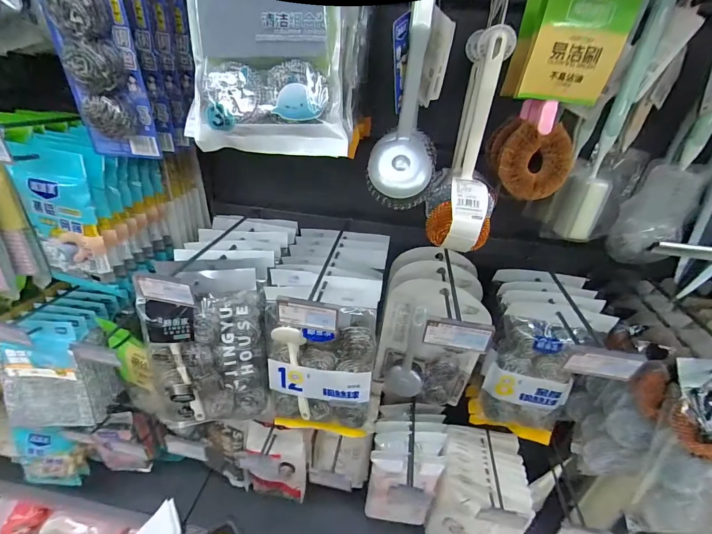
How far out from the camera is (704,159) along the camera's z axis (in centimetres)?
47.3

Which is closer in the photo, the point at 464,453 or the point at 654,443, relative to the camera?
the point at 654,443

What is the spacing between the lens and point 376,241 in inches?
27.97

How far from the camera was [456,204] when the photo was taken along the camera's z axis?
41.8 centimetres

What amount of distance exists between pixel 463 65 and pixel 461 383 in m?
0.54

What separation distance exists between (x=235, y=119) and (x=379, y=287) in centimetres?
32.9

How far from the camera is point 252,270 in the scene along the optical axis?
21.59 inches

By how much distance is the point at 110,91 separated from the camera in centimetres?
41.3

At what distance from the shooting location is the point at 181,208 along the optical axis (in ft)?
2.23

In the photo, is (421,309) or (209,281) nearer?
(209,281)

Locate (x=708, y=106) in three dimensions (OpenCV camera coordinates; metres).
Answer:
(0.377, -0.171, 0.377)

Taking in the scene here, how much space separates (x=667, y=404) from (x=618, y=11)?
481mm

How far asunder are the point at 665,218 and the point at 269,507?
109.0cm

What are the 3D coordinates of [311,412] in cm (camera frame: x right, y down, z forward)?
(-7.9, 25.9, 62.7)

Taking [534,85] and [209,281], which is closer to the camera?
[534,85]

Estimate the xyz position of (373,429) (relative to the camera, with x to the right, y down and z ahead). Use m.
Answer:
(0.039, 0.361, 0.785)

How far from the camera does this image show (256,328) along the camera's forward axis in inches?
22.60

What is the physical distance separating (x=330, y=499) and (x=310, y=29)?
3.449 ft

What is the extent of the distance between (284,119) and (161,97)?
0.881 ft

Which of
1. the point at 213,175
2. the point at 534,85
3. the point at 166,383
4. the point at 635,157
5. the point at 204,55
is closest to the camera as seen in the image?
the point at 204,55

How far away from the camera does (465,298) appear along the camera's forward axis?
0.58m

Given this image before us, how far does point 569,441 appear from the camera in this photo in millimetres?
692

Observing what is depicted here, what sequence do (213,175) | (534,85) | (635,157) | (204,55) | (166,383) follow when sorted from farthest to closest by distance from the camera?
(213,175)
(166,383)
(635,157)
(534,85)
(204,55)
